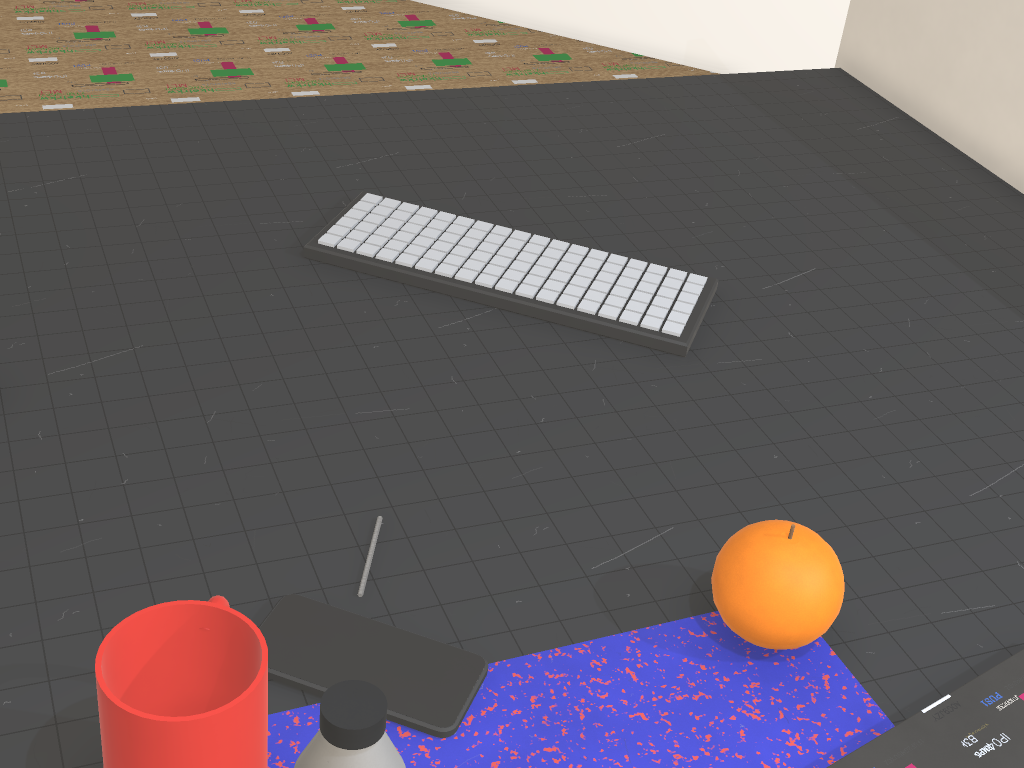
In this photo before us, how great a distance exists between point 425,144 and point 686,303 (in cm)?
40.9

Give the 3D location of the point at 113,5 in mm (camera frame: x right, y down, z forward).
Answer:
(-1169, -1110, 4122)

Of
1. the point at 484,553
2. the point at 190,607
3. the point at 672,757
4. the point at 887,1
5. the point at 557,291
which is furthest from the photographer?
the point at 887,1

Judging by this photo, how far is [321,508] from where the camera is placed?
98.3 cm

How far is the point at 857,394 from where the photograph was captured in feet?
3.864

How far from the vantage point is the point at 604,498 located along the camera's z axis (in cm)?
102.5

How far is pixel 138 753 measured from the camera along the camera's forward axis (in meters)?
0.689

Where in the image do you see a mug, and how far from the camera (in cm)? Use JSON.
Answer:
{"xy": [180, 681], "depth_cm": 77.0}

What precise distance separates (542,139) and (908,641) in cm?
79.6

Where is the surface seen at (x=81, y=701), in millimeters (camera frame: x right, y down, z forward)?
(-250, 184, 815)

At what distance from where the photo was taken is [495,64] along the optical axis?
4.035 metres

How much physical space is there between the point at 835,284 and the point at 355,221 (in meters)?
0.458

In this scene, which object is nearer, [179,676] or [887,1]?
[179,676]

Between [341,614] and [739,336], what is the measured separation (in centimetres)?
50.5

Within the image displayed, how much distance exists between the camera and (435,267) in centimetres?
125.6

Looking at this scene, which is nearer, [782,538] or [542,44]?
[782,538]

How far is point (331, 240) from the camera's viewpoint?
1.274m

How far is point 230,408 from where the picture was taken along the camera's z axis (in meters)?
1.071
